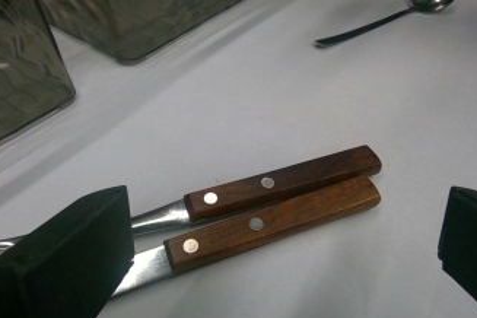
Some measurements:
(1) Which way in the image should the blade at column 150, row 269 be dragged so it ends up nearer the wooden handle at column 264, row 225, right or left?
Solution: Right
(2) In a top-bottom mirrored copy of this photo, which side shows the blade, right or left?
Solution: Left
